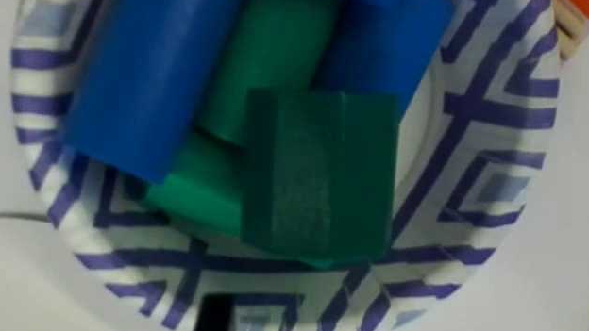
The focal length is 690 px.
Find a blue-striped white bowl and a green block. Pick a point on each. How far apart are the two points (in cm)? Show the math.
Blue-striped white bowl: at (308, 310), depth ≈ 21.5 cm
Green block: at (320, 161), depth ≈ 17.5 cm
Difference across the image ≈ 4.2 cm
Depth difference = 21.5 - 17.5 = 4.0 cm
Straight-line distance = √(difference across the image² + depth difference²) = √(4.2² + 4.0²) = 5.8 cm
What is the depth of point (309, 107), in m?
0.17
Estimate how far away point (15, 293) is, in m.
0.24
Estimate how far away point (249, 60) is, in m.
0.18
